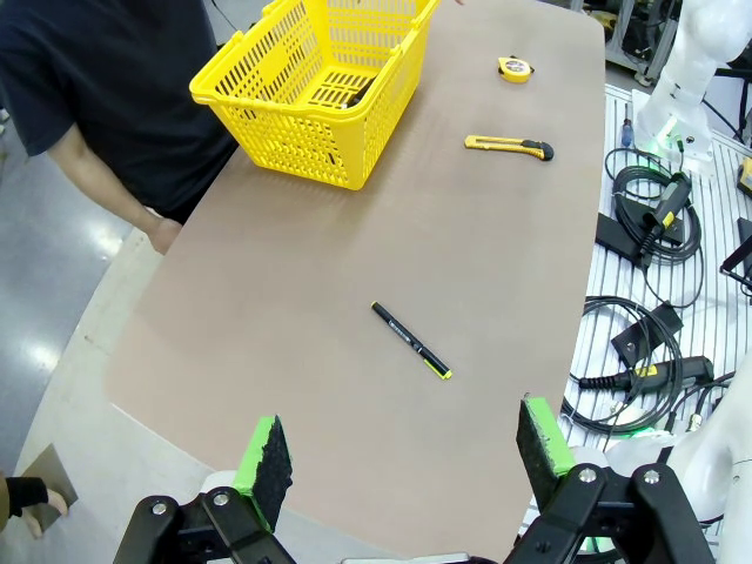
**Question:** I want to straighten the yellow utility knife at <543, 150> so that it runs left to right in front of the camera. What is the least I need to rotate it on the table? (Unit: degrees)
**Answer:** 13°

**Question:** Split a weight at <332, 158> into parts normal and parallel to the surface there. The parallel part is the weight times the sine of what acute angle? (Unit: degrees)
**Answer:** 81°

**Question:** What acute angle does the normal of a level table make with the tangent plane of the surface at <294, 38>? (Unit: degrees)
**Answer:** 6°

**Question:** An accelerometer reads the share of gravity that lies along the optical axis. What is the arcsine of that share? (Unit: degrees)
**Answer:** 64°

